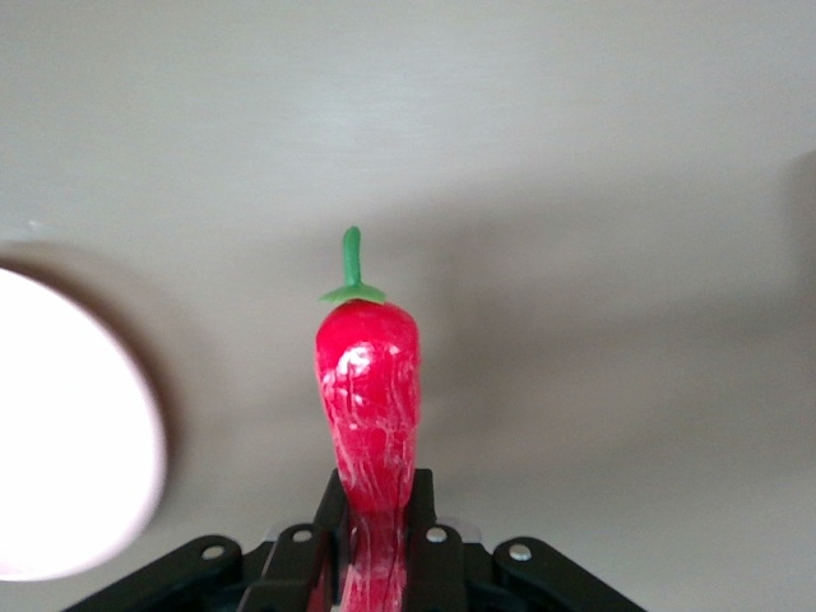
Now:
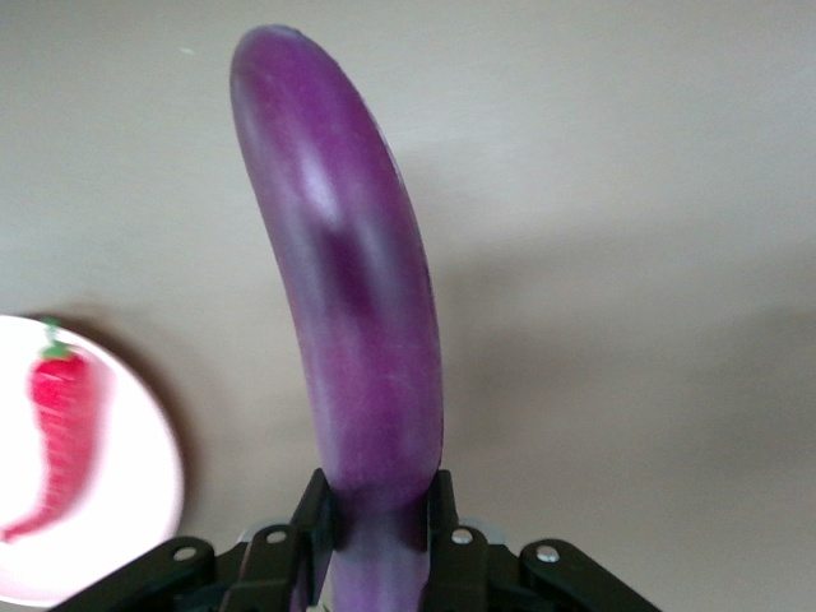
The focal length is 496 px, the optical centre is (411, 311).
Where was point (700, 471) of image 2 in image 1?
[742, 398]
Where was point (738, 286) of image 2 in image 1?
[792, 180]
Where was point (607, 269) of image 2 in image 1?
[637, 168]
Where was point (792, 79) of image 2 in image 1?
out of view
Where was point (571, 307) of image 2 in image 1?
[596, 217]
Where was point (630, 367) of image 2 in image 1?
[664, 284]
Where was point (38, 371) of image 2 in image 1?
out of view
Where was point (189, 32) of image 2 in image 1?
out of view
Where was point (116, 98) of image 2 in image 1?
out of view
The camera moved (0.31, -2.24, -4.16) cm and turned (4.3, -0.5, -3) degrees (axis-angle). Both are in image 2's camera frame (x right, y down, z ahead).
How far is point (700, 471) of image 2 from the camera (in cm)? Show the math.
In image 1: (742, 398)
Lens distortion: small
Corrected for the turn = (742, 398) rotated by (-4.3, 0.5, 3) degrees = (748, 455)
Shift in x = 748 − 700 = 48 px
Pixels from centre = 748 − 411 = 337 px
Depth = (focal length × move right − pixels from centre × move ahead) ÷ shift = (496 × 0.31 − 337 × (-4.16)) ÷ 48 = (153.76 − (-1401.92)) ÷ 48 = 1555.68 ÷ 48 = 32.4 cm
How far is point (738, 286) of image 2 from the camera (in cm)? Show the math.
In image 1: (792, 180)
Lens distortion: small
Corrected for the turn = (792, 180) rotated by (-4.3, 0.5, 3) degrees = (798, 238)
Shift in x = 798 − 738 = 60 px
Pixels from centre = 798 − 411 = 387 px
Depth = (focal length × move right − pixels from centre × move ahead) ÷ shift = (496 × 0.31 − 387 × (-4.16)) ÷ 60 = (153.76 − (-1609.92)) ÷ 60 = 1763.68 ÷ 60 = 29.4 cm
